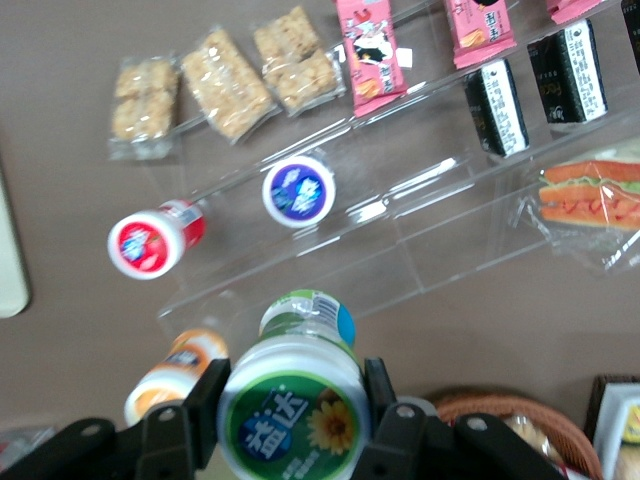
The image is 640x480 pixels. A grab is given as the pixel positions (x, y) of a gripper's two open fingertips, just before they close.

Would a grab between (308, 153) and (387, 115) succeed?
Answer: No

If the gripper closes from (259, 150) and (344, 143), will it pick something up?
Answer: No

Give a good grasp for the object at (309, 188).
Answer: [[265, 160], [337, 216]]

